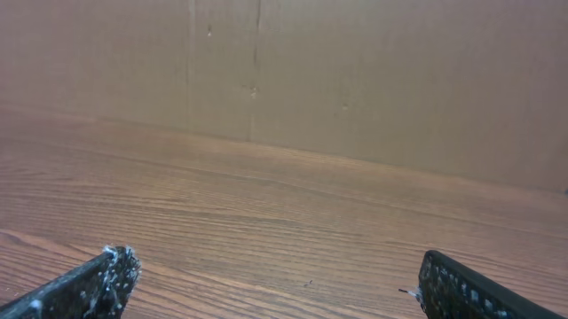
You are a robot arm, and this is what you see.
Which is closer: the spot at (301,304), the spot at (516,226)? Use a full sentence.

Of the spot at (301,304) and the spot at (516,226), the lower depth value goes to the spot at (301,304).

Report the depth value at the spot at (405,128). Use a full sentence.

In camera coordinates, the spot at (405,128) has a depth of 582 mm.

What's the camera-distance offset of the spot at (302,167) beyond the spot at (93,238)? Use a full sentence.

The distance from the camera to the spot at (302,167) exceeds that to the spot at (93,238) by 224 mm.

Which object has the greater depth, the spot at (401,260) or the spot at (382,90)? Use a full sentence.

Given the spot at (401,260) and the spot at (382,90), the farther one from the lens is the spot at (382,90).

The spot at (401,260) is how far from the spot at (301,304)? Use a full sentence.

In the real scene, the spot at (301,304) and the spot at (401,260) are separated by 148 mm, point to point.

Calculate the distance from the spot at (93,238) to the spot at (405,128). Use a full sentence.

The spot at (405,128) lies at a distance from the spot at (93,238) of about 554 mm.

